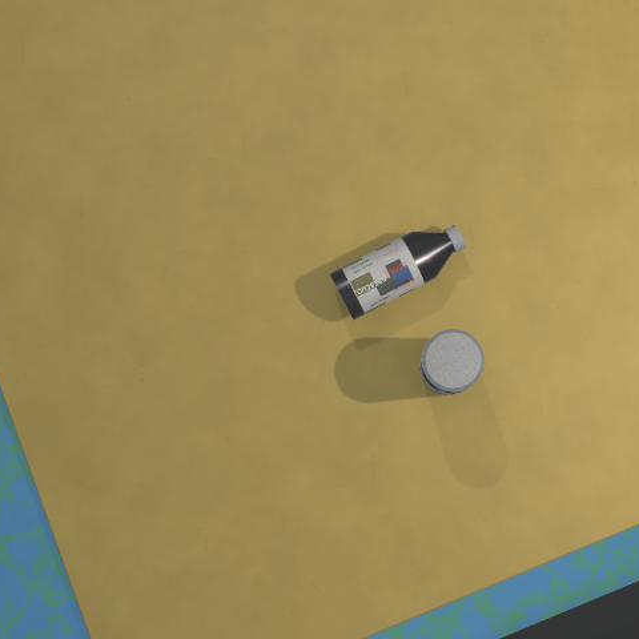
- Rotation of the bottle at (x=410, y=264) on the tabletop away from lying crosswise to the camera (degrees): 27
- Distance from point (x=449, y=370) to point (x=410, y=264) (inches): 6
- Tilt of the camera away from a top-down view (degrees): 8
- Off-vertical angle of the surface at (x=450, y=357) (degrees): 90
